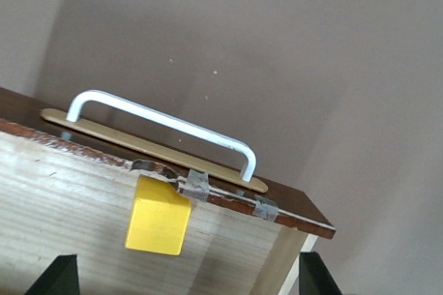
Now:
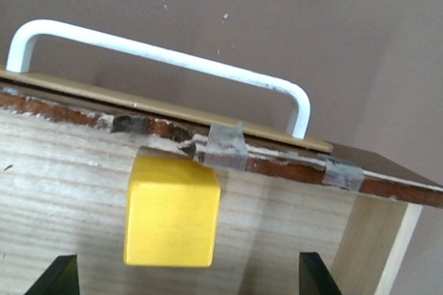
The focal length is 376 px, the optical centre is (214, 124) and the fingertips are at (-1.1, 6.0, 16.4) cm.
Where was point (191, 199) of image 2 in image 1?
[172, 212]
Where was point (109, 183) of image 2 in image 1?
[118, 191]
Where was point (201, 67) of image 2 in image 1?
[188, 130]
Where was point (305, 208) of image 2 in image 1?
[249, 223]
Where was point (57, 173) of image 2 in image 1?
[84, 181]
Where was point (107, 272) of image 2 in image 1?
[108, 250]
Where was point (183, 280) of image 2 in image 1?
[159, 261]
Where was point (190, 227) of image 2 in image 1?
[169, 230]
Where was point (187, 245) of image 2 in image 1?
[165, 240]
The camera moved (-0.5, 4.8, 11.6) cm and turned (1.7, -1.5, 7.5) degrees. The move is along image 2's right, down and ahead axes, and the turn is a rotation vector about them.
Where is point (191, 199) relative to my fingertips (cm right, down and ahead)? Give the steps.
Match in image 1: (172, 212)
Lens distortion: small
With the camera's turn undone = (172, 212) rotated by (-1.7, 1.5, -7.5) degrees = (194, 228)
Parallax in y = 228 - 199 = 29 px
Pixels from centre = 228 - 124 = 104 px
Depth = (focal length · move down - pixels from centre · move ahead) / parallax = (376 · 4.8 - 104 · 11.6) / 29 = (1804.8 - 1206.4) / 29 = 598.4 / 29 = 20.6 cm
Right of the camera = (x - centre x) · depth / focal length = (191 - 214) · 20.6 / 376 = -1.3 cm
Down from the camera = (y - centre y) · depth / focal length = (199 - 124) · 20.6 / 376 = 4.1 cm
Offset = (right, down, depth) - fingertips = (-1.3, 4.1, 20.6) - (-1.1, 6.0, 16.4) = (-0.2, -1.9, 4.2) cm
Between the fingers? no
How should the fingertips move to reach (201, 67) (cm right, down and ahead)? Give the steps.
Match in image 1: (188, 130)
Lens distortion: small
With the camera's turn undone = (188, 130) rotated by (-1.7, 1.5, -7.5) degrees = (200, 144)
Parallax in y = 144 - 67 = 77 px
Pixels from centre = 144 - 124 = 20 px
Depth = (focal length · move down - pixels from centre · move ahead) / parallax = (376 · 4.8 - 20 · 11.6) / 77 = (1804.8 - 232) / 77 = 1572.8 / 77 = 20.4 cm
Right of the camera = (x - centre x) · depth / focal length = (201 - 214) · 20.4 / 376 = -0.7 cm
Down from the camera = (y - centre y) · depth / focal length = (67 - 124) · 20.4 / 376 = -3.1 cm
Offset = (right, down, depth) - fingertips = (-0.7, -3.1, 20.4) - (-1.1, 6.0, 16.4) = (0.4, -9.1, 4.0) cm
Between the fingers? no
